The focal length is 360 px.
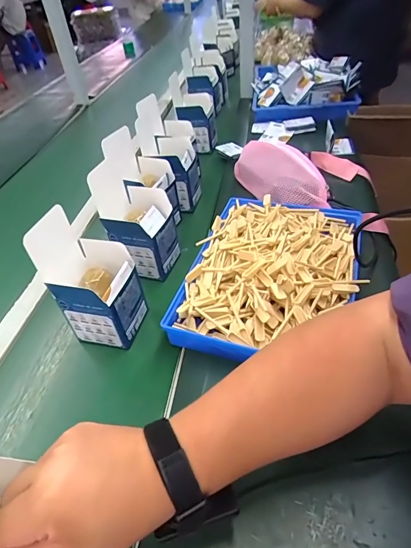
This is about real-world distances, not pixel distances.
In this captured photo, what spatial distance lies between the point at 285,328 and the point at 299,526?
0.668 feet

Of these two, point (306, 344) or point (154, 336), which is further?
point (154, 336)

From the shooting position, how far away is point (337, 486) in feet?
1.16

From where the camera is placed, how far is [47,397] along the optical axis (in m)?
0.46

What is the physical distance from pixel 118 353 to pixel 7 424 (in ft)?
0.51

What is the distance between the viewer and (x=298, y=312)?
0.45m

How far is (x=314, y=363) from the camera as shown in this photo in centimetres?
29.2

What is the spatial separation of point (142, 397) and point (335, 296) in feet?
0.94

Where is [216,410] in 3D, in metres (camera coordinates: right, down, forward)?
(0.009, 0.110, 0.290)

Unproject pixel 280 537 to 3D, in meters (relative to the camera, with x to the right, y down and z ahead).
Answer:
(0.069, 0.245, 0.332)

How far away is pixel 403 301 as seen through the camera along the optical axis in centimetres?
28.1

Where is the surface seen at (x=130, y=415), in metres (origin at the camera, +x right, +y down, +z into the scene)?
(-0.095, 0.178, 0.450)

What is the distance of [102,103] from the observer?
130.2 centimetres

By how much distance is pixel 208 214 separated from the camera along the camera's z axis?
0.76 meters

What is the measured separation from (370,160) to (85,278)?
991mm

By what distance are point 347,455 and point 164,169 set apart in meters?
0.53

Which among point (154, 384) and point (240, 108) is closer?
point (154, 384)

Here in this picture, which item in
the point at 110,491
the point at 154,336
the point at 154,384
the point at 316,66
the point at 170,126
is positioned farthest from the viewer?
the point at 316,66

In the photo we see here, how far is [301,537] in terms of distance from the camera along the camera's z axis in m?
0.33

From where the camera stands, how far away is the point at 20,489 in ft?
0.79

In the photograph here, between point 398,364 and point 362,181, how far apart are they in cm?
58.4

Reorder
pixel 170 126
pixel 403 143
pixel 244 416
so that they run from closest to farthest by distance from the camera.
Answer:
pixel 244 416 → pixel 170 126 → pixel 403 143

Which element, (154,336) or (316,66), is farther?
(316,66)
